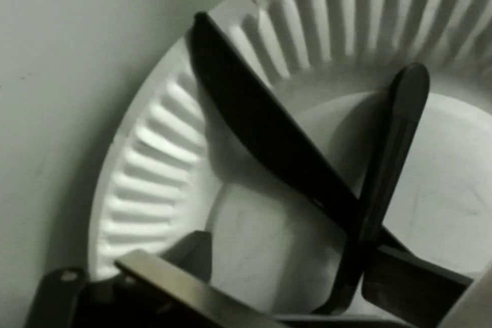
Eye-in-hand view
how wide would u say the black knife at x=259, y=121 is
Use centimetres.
2.0 cm
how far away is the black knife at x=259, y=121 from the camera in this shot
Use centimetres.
13.2 cm
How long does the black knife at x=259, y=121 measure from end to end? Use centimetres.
9.3 cm
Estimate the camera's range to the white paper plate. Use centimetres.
12.7 cm
